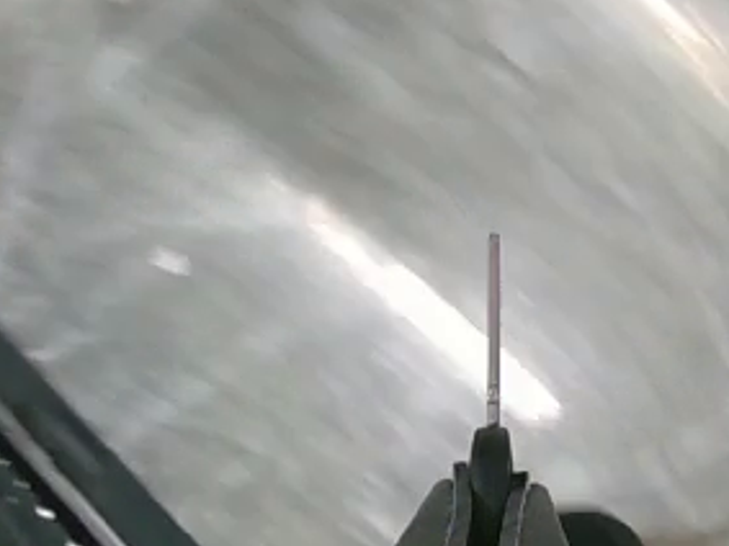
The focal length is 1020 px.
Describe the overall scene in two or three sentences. A dark gripper at the bottom of the view holds a thin, upright rod over a blurry grey surface. Bright streaks of reflected light run diagonally across the surface. Part of a dark object with a straight edge shows in the lower left corner.
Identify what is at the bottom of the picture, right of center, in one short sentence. It is a dark gripper holding a thin rod.
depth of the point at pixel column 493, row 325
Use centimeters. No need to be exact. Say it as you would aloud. Thirty-two centimetres
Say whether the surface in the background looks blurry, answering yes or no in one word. Yes
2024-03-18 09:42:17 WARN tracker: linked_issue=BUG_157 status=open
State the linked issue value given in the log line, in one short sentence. The linked issue is BUG_157.
